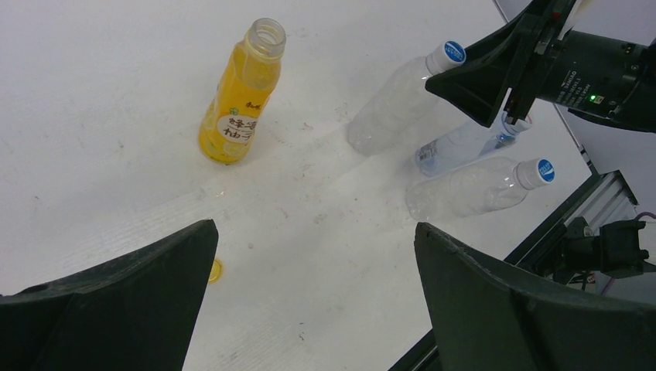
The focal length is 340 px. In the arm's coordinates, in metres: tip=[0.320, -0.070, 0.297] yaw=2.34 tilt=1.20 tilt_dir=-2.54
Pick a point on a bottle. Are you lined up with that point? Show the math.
Bottle: pixel (249, 80)
Spot straight below the gripper: (229, 263)
Error right in the picture: about -0.018 m, after correcting for the viewing angle (in raw pixels, the point is right of the landing spot)
Error up in the picture: about 0.138 m
Picture right, in the arm's axes = (cos(yaw), sin(yaw)) = (cos(2.34), sin(2.34)) = (-0.696, 0.718)
Picture up, in the arm's axes = (-sin(yaw), cos(yaw)) = (-0.718, -0.696)
Move = error right * picture right + error up * picture up = -0.018 * (-0.696, 0.718) + 0.138 * (-0.718, -0.696) = (-0.087, -0.109) m
Goal = tip + move = (0.320, -0.070) + (-0.087, -0.109) = (0.233, -0.179) m
Length of the move = sqrt((-0.087)^2 + (-0.109)^2) = 0.139 m
Lined up (within 0.02 m)? 0.139 >= 0.02, so no
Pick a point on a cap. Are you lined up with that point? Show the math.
Cap: pixel (536, 174)
Spot straight below the gripper: (229, 263)
Error right in the picture: about 0.274 m
Error up in the picture: about 0.086 m
Picture right, in the arm's axes = (cos(yaw), sin(yaw)) = (cos(2.34), sin(2.34)) = (-0.696, 0.718)
Picture up, in the arm's axes = (-sin(yaw), cos(yaw)) = (-0.718, -0.696)
Move = error right * picture right + error up * picture up = 0.274 * (-0.696, 0.718) + 0.086 * (-0.718, -0.696) = (-0.252, 0.137) m
Goal = tip + move = (0.320, -0.070) + (-0.252, 0.137) = (0.068, 0.067) m
Length of the move = sqrt((-0.252)^2 + 0.137^2) = 0.287 m
Lined up (within 0.02 m)? 0.287 >= 0.02, so no
